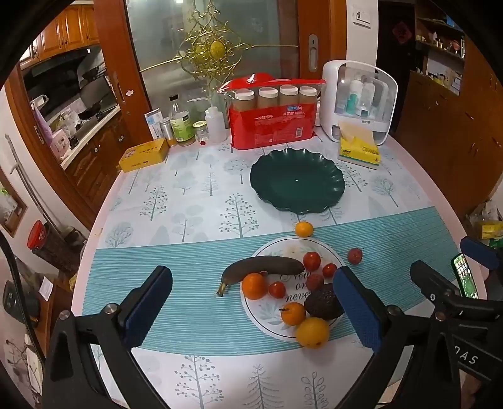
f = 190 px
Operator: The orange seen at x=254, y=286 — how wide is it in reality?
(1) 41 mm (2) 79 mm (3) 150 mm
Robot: 1
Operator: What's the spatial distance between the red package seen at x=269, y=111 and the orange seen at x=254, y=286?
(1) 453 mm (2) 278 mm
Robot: 1
